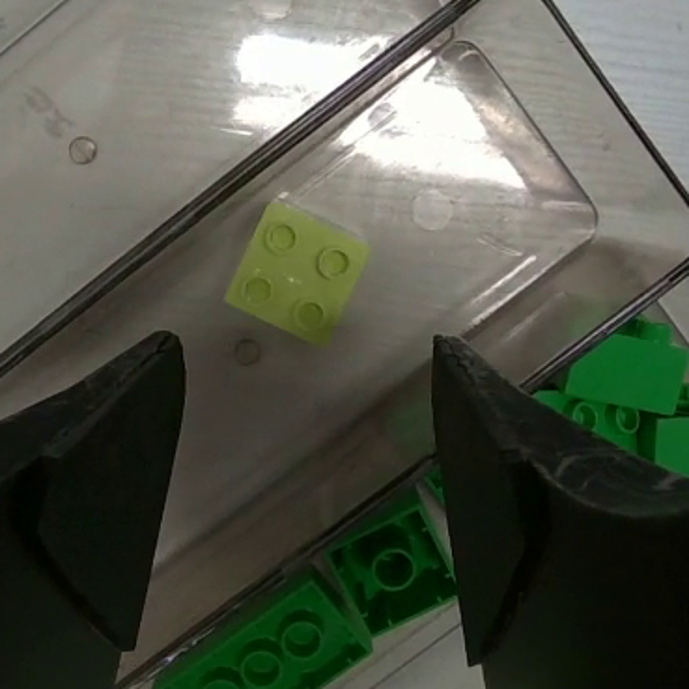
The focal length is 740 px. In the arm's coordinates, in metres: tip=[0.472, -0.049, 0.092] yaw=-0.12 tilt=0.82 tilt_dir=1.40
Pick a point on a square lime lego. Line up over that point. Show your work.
Square lime lego: at (301, 267)
Spot straight below the gripper: (303, 316)
Gap right in the picture ≈ -0.001 m
Gap up in the picture ≈ 0.013 m
Picture right, in the arm's axes = (cos(yaw), sin(yaw)) = (cos(-0.12), sin(-0.12)) = (0.993, -0.120)
Picture up, in the arm's axes = (-sin(yaw), cos(yaw)) = (0.120, 0.993)
Move = gap right · picture right + gap up · picture up = -0.001 · (0.993, -0.120) + 0.013 · (0.120, 0.993) = (0.001, 0.013) m
Target = tip + move = (0.472, -0.049) + (0.001, 0.013) = (0.473, -0.036) m
Length of the move = √(0.001² + 0.013²) = 0.013 m
Lined up before moving (within 0.02 m)? 0.013 < 0.02, so yes
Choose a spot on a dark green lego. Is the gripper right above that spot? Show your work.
Dark green lego: at (393, 570)
Spot straight below the gripper: (303, 316)
Gap right in the picture ≈ 0.026 m
Gap up in the picture ≈ -0.075 m
Picture right, in the arm's axes = (cos(yaw), sin(yaw)) = (cos(-0.12), sin(-0.12)) = (0.993, -0.120)
Picture up, in the arm's axes = (-sin(yaw), cos(yaw)) = (0.120, 0.993)
Move = gap right · picture right + gap up · picture up = 0.026 · (0.993, -0.120) + (-0.075) · (0.120, 0.993) = (0.017, -0.078) m
Target = tip + move = (0.472, -0.049) + (0.017, -0.078) = (0.489, -0.127) m
Length of the move = √(0.017² + (-0.078)²) = 0.080 m
Lined up (within 0.02 m)? 0.080 ≥ 0.02, so no
